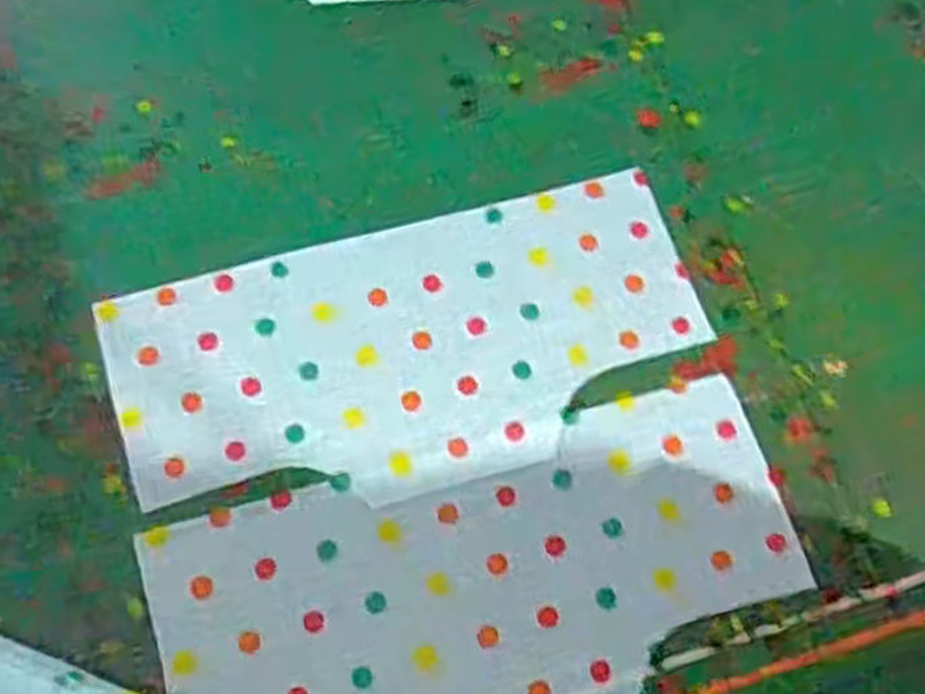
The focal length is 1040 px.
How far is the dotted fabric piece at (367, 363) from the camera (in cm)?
49.7
